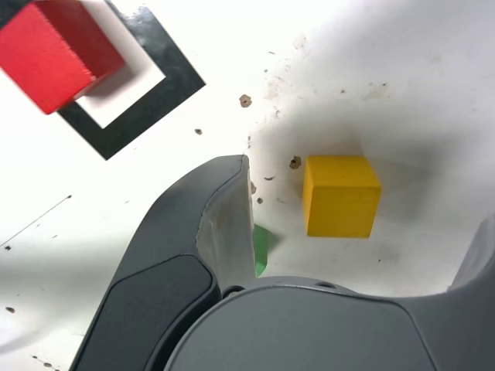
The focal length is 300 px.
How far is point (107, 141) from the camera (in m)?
0.216
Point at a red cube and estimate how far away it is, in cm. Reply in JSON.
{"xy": [54, 50], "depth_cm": 14.8}
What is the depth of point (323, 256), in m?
0.260
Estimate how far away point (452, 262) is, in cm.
25.2
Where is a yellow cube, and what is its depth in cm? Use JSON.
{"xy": [340, 195], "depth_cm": 17.5}
